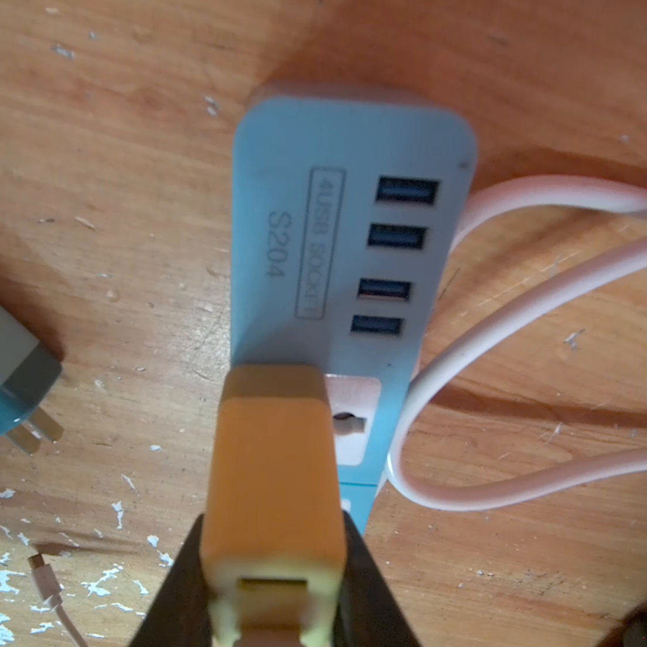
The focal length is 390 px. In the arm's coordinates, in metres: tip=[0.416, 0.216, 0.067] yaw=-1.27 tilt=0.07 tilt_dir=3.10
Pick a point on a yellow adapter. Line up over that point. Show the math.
Yellow adapter: at (272, 539)
Where the gripper would land: (276, 533)
Offset right in the image ≈ 0.000 m
Offset up in the image ≈ 0.022 m
Image right, in the arm's axes = (cos(yaw), sin(yaw)) = (cos(-1.27), sin(-1.27)) = (0.296, -0.955)
Image up, in the arm's axes = (-sin(yaw), cos(yaw)) = (0.955, 0.296)
Move = offset right * image right + offset up * image up = 0.000 * (0.296, -0.955) + 0.022 * (0.955, 0.296) = (0.021, 0.007) m
New position = tip + move = (0.416, 0.216) + (0.021, 0.007) = (0.437, 0.223) m
Length of the move = sqrt(0.021^2 + 0.007^2) = 0.022 m
Lined up before the move (within 0.02 m)? 0.022 >= 0.02, so no
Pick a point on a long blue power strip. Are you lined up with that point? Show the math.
Long blue power strip: at (353, 164)
Where the gripper would land: (276, 533)
Offset right in the image ≈ 0.015 m
Offset up in the image ≈ 0.075 m
Image right, in the arm's axes = (cos(yaw), sin(yaw)) = (cos(-1.27), sin(-1.27)) = (0.296, -0.955)
Image up, in the arm's axes = (-sin(yaw), cos(yaw)) = (0.955, 0.296)
Move = offset right * image right + offset up * image up = 0.015 * (0.296, -0.955) + 0.075 * (0.955, 0.296) = (0.076, 0.008) m
New position = tip + move = (0.416, 0.216) + (0.076, 0.008) = (0.492, 0.224) m
Length of the move = sqrt(0.076^2 + 0.008^2) = 0.076 m
Lined up (within 0.02 m)? 0.076 >= 0.02, so no
